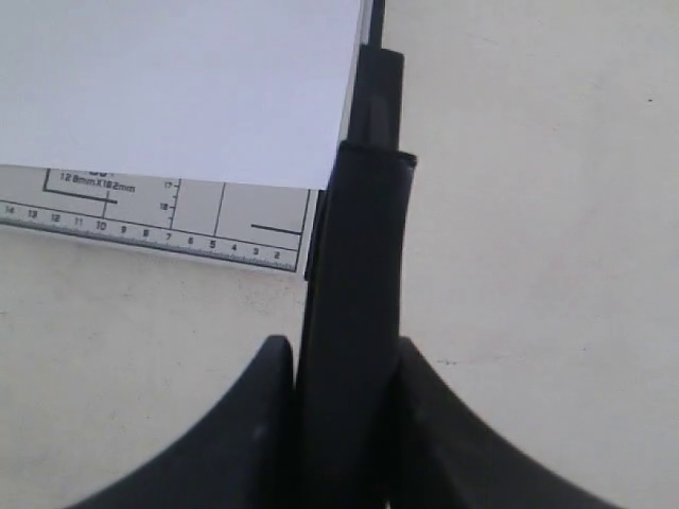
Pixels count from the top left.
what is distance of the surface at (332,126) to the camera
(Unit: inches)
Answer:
9.9 in.
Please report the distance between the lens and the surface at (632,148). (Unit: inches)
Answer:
11.9 in.
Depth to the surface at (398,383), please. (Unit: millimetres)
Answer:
95 mm.
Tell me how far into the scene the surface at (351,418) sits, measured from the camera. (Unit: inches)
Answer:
3.5 in.
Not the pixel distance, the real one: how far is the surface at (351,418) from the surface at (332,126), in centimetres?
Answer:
18.2 cm.
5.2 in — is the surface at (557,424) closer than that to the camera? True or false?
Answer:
False.
